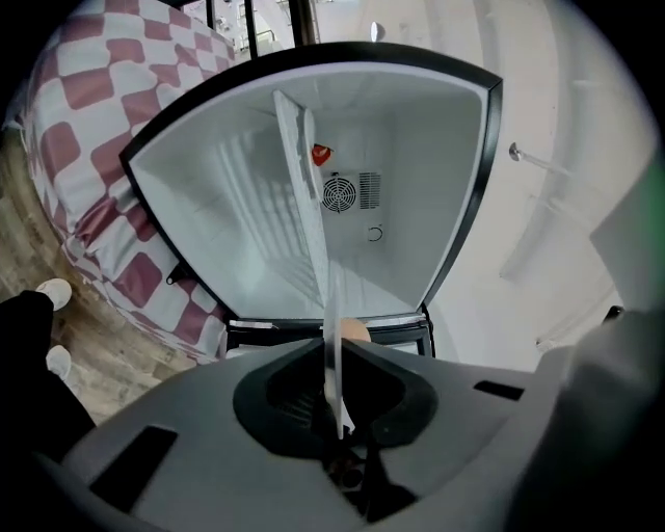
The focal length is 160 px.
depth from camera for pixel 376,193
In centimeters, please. Around 33.6 cm
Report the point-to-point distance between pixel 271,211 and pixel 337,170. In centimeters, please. Around 19.0 cm
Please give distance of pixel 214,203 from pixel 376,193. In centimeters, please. Around 35.0 cm
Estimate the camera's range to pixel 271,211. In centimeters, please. Around 37.3 cm
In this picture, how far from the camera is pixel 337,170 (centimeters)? Around 30.3 cm
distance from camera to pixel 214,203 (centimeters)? Around 26.1 cm
